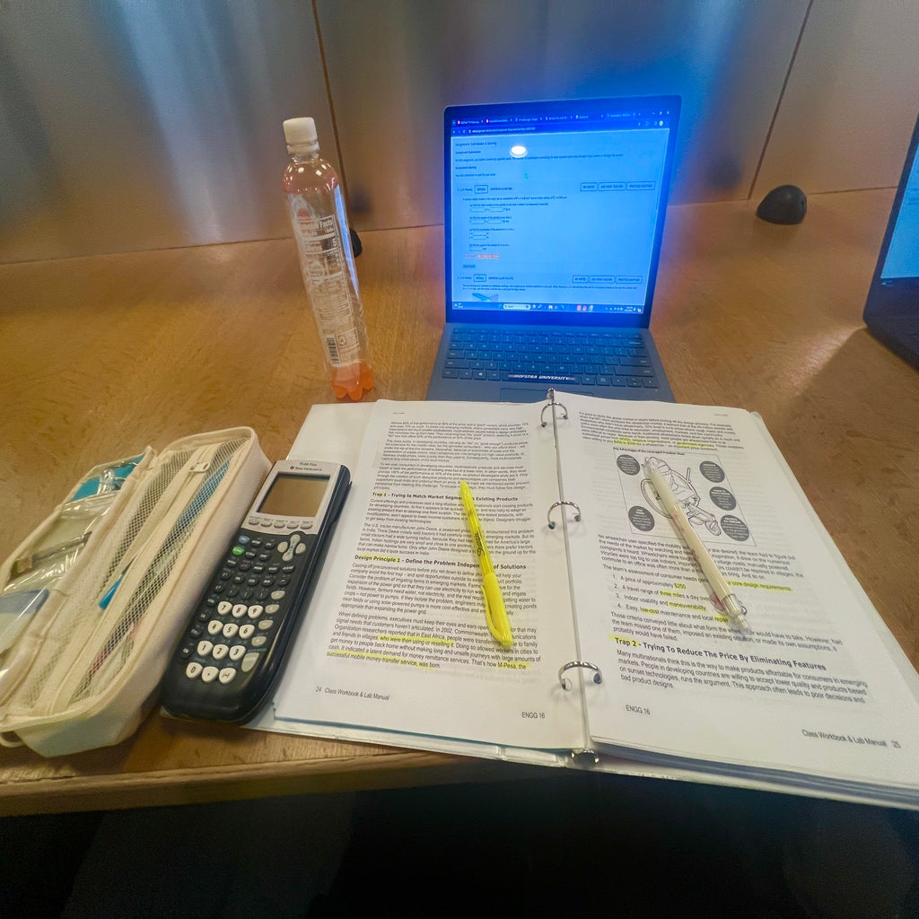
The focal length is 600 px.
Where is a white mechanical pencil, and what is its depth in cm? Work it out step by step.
Pixel: (697, 549)
Edges: (646, 463), (748, 630)
Apparent span = sqrt((748 - 646)^2 + (630 - 463)^2) = 196 px
Physical span: about 13.4 cm
Distance from the camera = focal length * physical span / apparent span = 600 * 13.4 / 196 = 41.0 cm
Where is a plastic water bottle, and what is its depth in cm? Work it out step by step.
Pixel: (327, 258)
Edges: (296, 118), (356, 398)
Apparent span = sqrt((356 - 296)^2 + (398 - 118)^2) = 286 px
Physical span: about 26.0 cm
Distance from the camera = focal length * physical span / apparent span = 600 * 26.0 / 286 = 54.5 cm
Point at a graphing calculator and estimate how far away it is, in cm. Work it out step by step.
Pixel: (257, 596)
Edges: (196, 717), (322, 463)
Apparent span = sqrt((322 - 196)^2 + (717 - 463)^2) = 284 px
Physical span: about 18.3 cm
Distance from the camera = focal length * physical span / apparent span = 600 * 18.3 / 284 = 38.7 cm
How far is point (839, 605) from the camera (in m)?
0.384
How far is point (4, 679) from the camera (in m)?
0.344
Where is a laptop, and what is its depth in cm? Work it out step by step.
Pixel: (554, 247)
Edges: (529, 398), (576, 101)
Apparent span = sqrt((576 - 529)^2 + (398 - 101)^2) = 301 px
Physical span: about 30.4 cm
Distance from the camera = focal length * physical span / apparent span = 600 * 30.4 / 301 = 60.6 cm
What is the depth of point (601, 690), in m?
0.349
